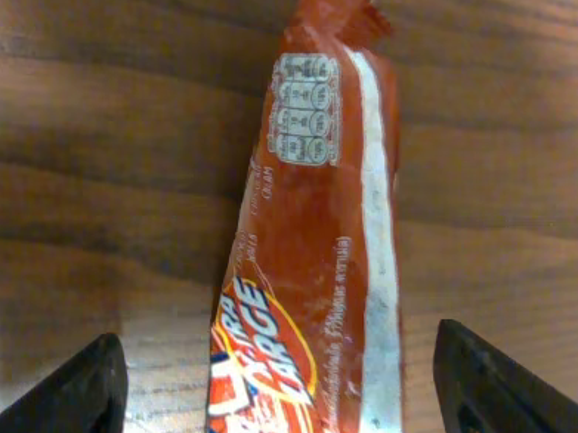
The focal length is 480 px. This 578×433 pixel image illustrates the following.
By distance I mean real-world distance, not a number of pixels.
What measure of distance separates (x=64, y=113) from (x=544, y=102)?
146 millimetres

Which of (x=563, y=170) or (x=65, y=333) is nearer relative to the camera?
(x=65, y=333)

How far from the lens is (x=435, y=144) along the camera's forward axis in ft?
0.46

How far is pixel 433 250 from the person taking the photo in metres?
0.14

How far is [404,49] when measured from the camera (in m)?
0.13

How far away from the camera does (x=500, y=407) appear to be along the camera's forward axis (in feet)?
0.24

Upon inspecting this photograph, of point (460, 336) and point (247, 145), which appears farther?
point (247, 145)

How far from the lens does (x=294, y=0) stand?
0.12 meters

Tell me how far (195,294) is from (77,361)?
0.121ft

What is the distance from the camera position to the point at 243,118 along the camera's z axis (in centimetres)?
11.5

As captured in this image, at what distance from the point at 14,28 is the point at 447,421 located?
11.5 cm

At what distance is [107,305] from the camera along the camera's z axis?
106 mm

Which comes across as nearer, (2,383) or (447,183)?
(2,383)

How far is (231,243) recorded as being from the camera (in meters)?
0.12

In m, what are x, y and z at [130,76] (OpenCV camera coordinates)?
(-0.035, -0.031, 0.103)

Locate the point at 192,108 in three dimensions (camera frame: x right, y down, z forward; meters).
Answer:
(-0.022, -0.025, 0.109)

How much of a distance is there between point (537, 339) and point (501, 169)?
0.06m

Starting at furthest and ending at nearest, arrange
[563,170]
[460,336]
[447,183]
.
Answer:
[563,170] → [447,183] → [460,336]

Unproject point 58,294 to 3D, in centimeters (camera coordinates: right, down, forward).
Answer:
(-4.9, 1.7, 10.1)

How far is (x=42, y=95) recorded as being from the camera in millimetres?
95

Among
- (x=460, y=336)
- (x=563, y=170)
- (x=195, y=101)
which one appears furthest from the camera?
(x=563, y=170)

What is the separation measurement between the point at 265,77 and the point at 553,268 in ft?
0.40

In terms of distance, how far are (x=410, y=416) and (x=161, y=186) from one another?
10.1cm
